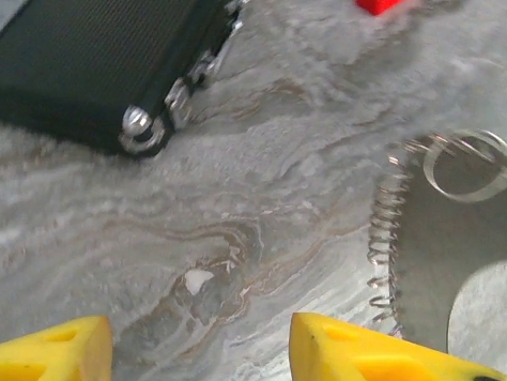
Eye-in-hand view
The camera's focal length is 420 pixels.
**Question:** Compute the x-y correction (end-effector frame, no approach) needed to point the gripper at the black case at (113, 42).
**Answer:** left: 7.4cm; up: 2.2cm

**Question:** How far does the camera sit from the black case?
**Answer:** 37.0cm

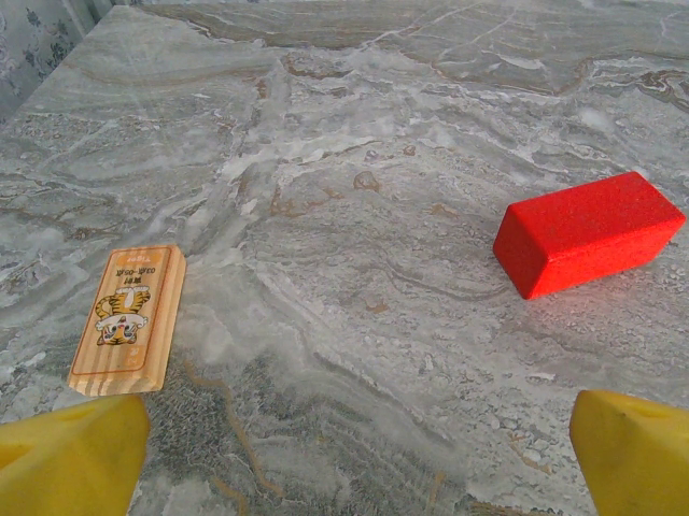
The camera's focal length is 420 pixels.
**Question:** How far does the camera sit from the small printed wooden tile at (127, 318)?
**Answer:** 16.2cm

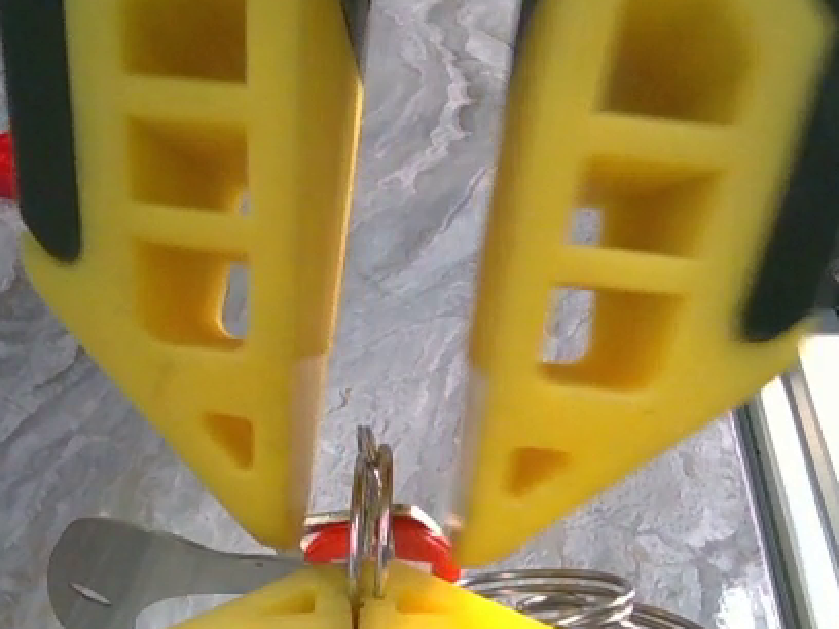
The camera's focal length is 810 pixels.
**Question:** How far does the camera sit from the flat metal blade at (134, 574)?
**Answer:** 27.8cm

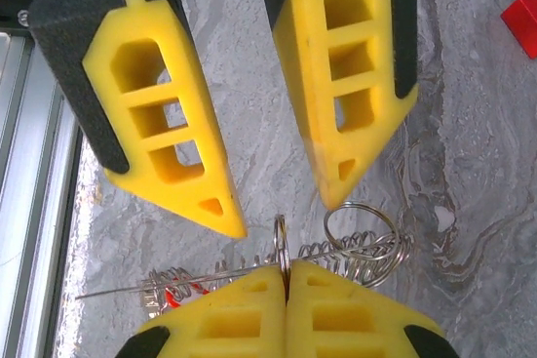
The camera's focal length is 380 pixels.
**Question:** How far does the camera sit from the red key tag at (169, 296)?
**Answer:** 26.2cm

